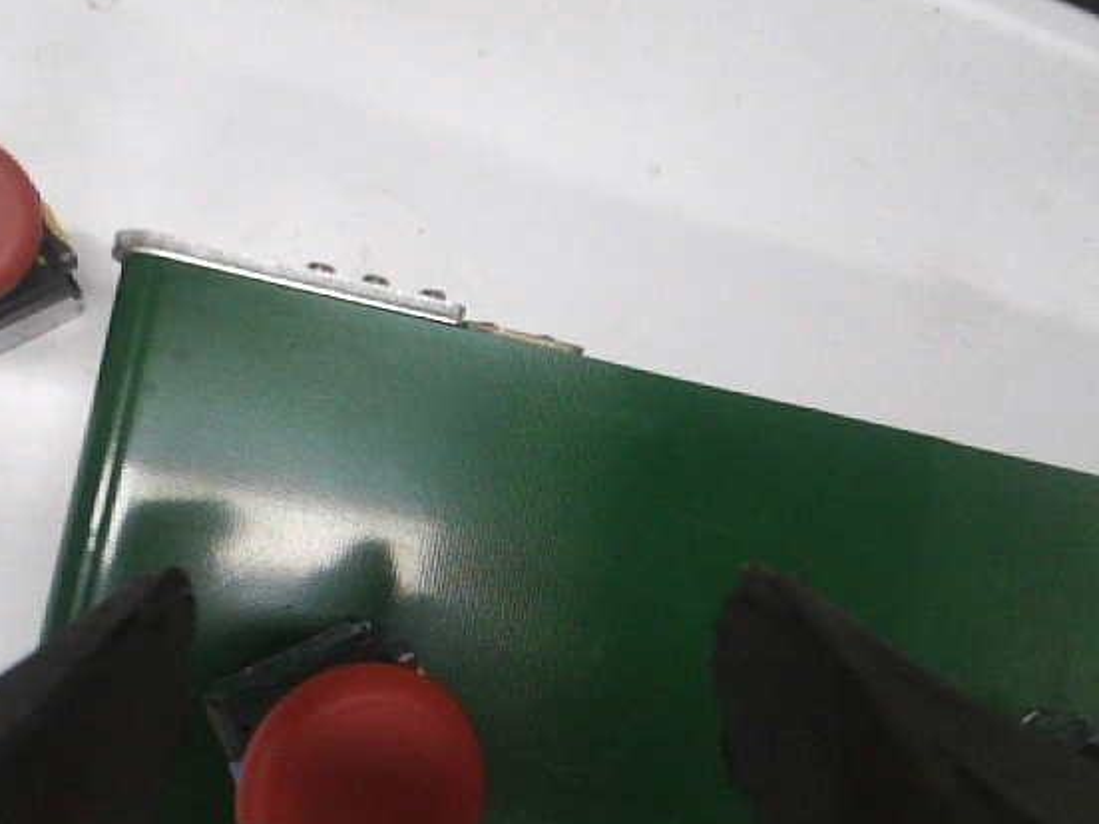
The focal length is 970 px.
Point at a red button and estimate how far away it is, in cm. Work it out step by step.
Pixel: (357, 787)
Endpoints: (235, 793), (486, 793)
Size in the image = 486 − 235 = 251 px
True size ≈ 4.0 cm
Distance from the camera = focal length × true size / size in the image = 970 × 4.0 / 251 = 15.5 cm
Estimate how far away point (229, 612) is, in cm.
21.5
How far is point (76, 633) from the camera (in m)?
0.099
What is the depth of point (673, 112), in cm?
33.6
